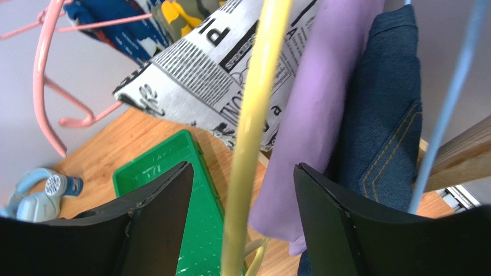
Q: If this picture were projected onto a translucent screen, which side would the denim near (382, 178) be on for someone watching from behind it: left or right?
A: left
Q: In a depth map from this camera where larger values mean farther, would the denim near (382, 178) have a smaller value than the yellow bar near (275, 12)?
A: no
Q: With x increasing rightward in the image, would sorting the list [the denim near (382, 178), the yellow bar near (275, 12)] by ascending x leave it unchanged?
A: no
